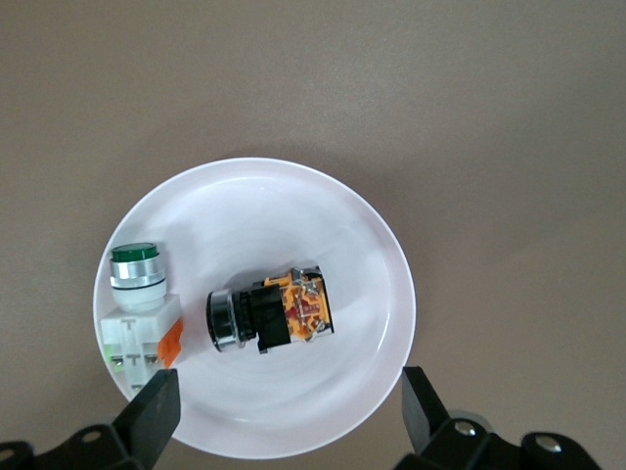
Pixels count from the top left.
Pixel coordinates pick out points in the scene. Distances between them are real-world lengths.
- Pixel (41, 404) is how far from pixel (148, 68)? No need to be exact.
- 22 cm
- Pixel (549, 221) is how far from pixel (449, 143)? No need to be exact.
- 8 cm
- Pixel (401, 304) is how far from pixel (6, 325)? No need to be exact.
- 25 cm
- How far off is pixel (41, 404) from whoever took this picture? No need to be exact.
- 25 cm
